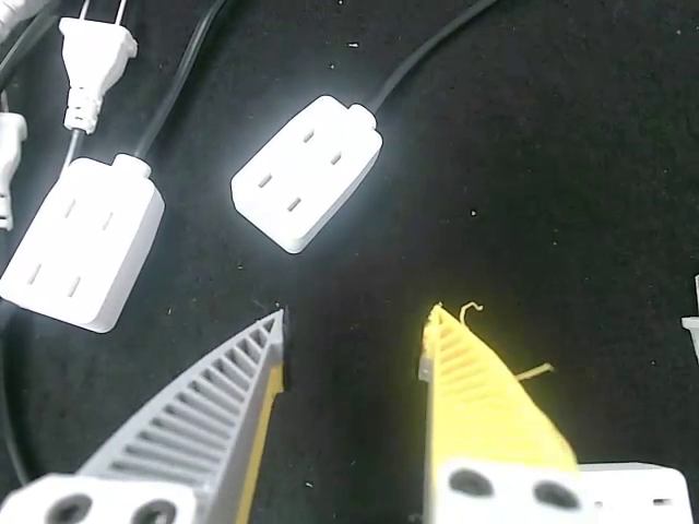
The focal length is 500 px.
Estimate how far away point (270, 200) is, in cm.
15.6
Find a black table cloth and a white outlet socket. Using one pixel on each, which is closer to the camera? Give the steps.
Black table cloth: pixel (568, 164), depth ≈ 19.3 cm
White outlet socket: pixel (307, 168), depth ≈ 16.0 cm
Comparison: 16.0 < 19.3
Closer: white outlet socket
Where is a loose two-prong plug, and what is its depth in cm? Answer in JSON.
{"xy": [93, 56], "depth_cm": 17.5}
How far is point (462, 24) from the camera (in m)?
0.209
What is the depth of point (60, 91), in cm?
17.9
